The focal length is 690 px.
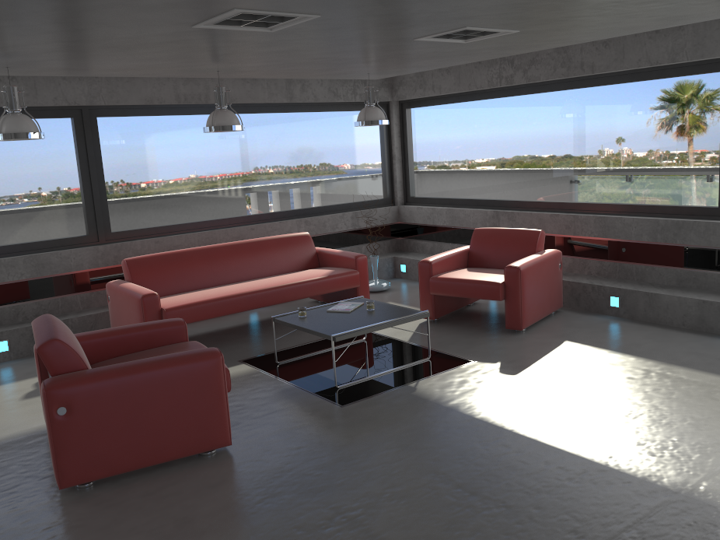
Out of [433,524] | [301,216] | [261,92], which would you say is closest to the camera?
[433,524]

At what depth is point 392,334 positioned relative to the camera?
6.88 m

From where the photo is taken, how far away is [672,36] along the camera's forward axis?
645cm

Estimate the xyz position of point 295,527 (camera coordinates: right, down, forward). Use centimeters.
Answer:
(-33, 130, 349)

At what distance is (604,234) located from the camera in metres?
7.39

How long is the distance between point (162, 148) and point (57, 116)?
1175mm

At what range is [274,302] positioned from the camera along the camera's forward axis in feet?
23.0

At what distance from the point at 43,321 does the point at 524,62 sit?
5.86 meters

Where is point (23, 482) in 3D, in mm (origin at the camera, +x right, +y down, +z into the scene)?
(-2027, 1278, 4210)

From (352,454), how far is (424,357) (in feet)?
6.40

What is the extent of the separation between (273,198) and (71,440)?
538cm

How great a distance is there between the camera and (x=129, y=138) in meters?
7.79

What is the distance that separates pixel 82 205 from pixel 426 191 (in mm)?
4582

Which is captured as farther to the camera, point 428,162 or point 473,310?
point 428,162

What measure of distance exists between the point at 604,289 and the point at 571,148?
1.74 meters

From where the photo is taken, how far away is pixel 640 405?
470 centimetres

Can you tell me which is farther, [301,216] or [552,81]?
[301,216]

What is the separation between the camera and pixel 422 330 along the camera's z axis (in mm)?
6949

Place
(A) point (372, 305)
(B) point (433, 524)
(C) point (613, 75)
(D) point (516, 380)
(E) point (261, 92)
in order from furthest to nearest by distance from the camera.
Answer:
(E) point (261, 92), (C) point (613, 75), (A) point (372, 305), (D) point (516, 380), (B) point (433, 524)

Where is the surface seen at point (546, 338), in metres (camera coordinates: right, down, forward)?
(1.74, 0.64, 6.38)

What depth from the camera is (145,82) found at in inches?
303

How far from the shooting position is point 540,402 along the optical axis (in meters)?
4.88

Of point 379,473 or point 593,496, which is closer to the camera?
point 593,496
